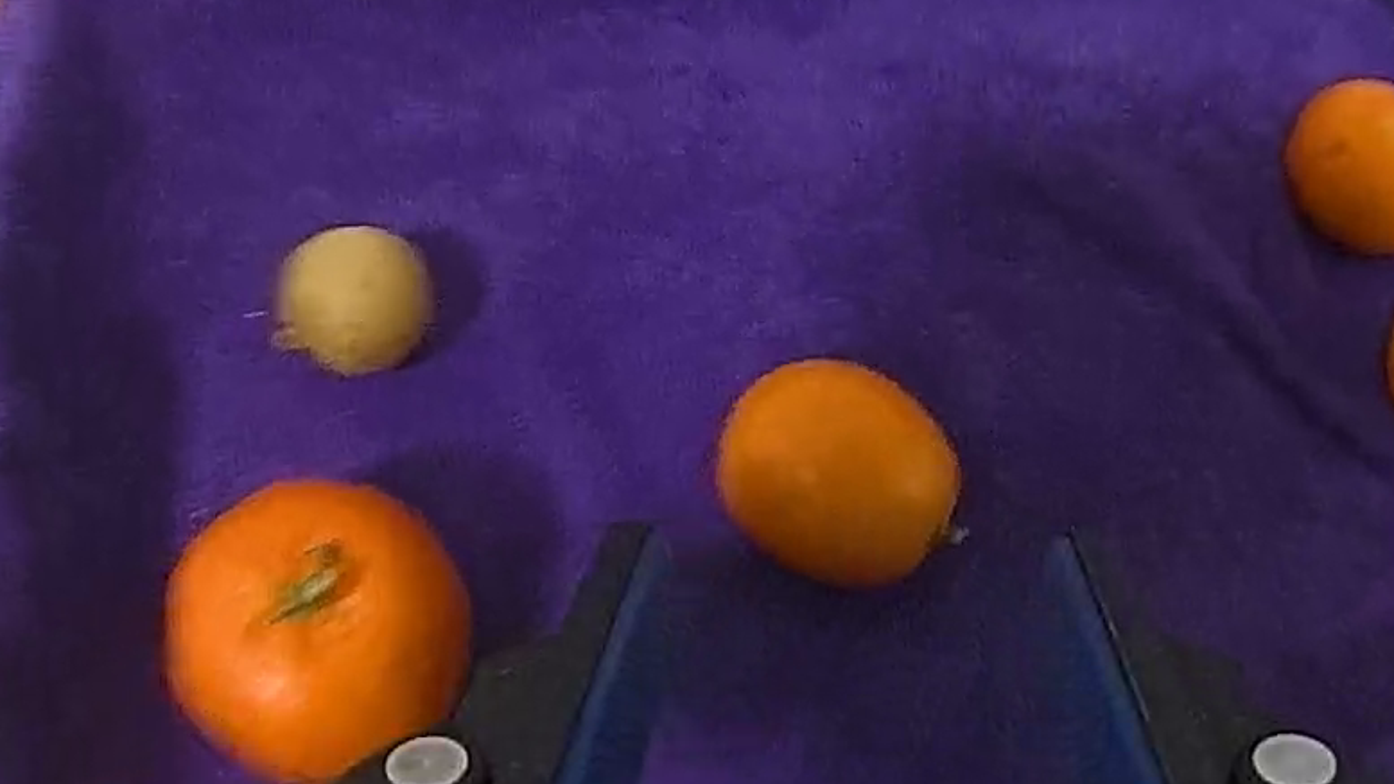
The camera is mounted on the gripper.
To slide the orange kumquat at [836, 470] away from the tan longan at [357, 296], which way should I push it, right or left, from the camera's view? Answer in JSON. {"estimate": "right"}
To tow the orange kumquat at [836, 470] over to the tangerine at [316, 628], which way should the robot drag it, left or right? Answer in JSON. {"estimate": "left"}
If the screen darkens row by row starting at the bottom, which of the tangerine at [316, 628] or the tan longan at [357, 296] goes dark first? Answer in JSON. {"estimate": "the tangerine"}
